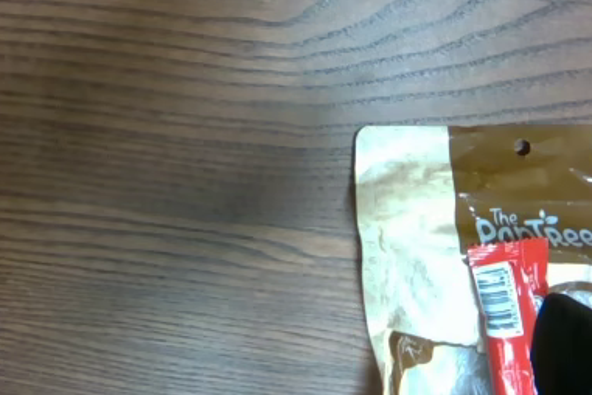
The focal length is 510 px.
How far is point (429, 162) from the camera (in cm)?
23.8
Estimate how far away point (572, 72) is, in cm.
23.5
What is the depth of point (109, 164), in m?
0.25
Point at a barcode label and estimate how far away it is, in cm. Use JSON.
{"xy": [493, 276], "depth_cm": 22.1}
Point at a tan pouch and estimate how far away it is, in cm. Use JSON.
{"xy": [575, 184], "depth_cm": 23.7}
